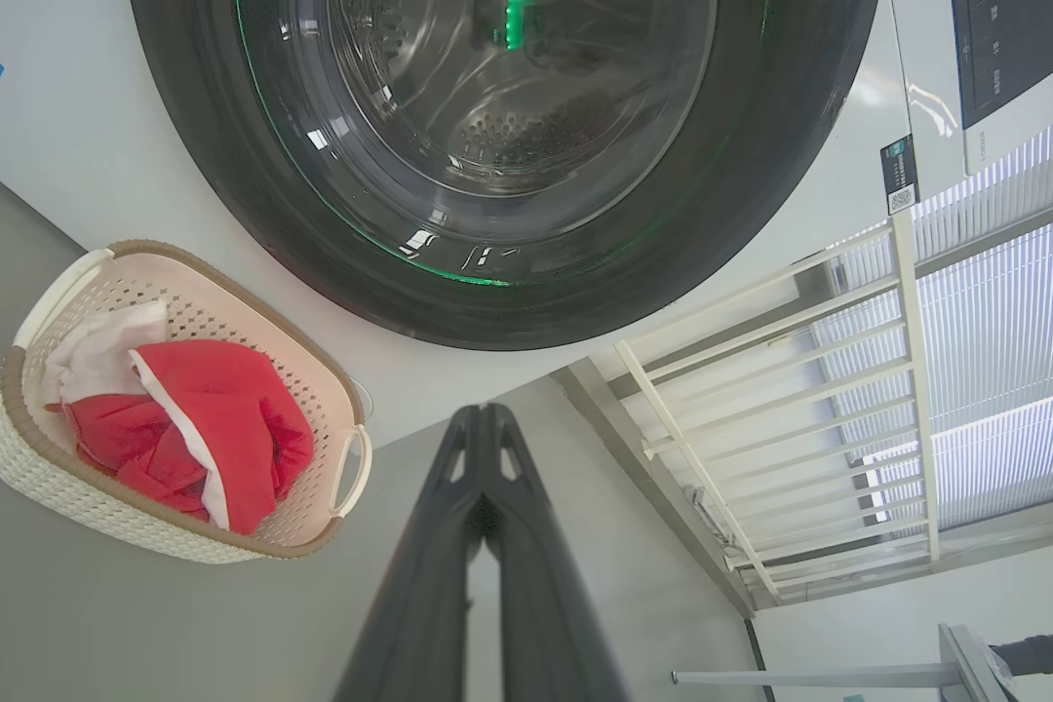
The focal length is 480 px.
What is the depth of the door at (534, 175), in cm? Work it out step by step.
True size: about 44.9 cm
Edge pixels: (204, 175), (803, 175)
Apparent size = 803 - 204 = 599 px
Depth = focal length * true size / apparent size = 480 * 44.9 / 599 = 36.0 cm
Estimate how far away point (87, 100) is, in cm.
37.2
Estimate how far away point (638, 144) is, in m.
0.365
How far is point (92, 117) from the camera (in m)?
0.381
